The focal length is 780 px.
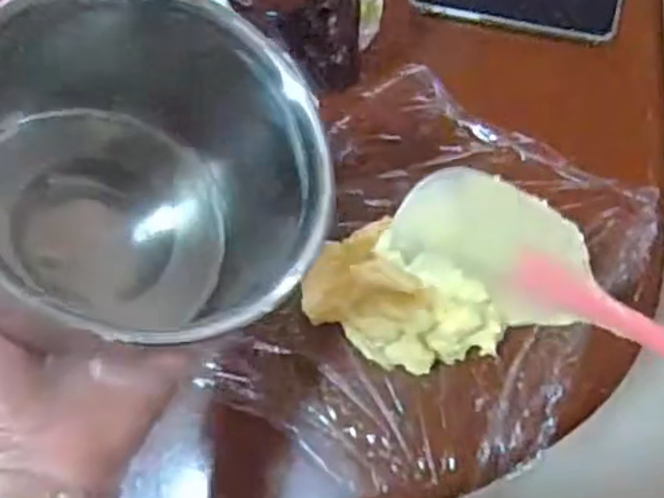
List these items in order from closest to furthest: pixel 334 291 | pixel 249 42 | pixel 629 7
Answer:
pixel 249 42
pixel 334 291
pixel 629 7

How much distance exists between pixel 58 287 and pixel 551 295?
211 millimetres

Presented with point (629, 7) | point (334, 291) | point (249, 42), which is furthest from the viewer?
point (629, 7)

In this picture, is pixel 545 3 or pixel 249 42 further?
pixel 545 3

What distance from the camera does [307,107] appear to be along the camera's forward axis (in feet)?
1.005

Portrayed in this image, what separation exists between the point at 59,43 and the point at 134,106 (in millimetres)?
44

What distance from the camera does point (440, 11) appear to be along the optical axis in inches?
22.62

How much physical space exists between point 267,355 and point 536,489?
0.731 meters

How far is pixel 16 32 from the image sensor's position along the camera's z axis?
0.339 meters

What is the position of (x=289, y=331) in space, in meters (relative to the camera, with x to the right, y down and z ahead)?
(-0.028, 0.054, 0.526)

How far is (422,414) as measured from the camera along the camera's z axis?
0.507 metres

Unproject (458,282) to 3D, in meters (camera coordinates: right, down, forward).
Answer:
(0.052, 0.014, 0.323)

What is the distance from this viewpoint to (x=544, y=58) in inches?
22.17

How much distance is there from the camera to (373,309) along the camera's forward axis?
0.477 m

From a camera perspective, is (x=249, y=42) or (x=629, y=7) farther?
(x=629, y=7)

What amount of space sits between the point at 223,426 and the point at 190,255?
0.606ft

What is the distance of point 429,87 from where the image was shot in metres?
0.553

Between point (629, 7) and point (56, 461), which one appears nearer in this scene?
point (56, 461)

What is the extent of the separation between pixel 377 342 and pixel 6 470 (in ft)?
0.777

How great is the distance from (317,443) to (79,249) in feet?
0.758

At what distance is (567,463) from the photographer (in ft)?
3.590

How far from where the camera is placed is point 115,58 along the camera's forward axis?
1.202 feet

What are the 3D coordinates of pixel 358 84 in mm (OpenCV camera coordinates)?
(19, -118, 557)
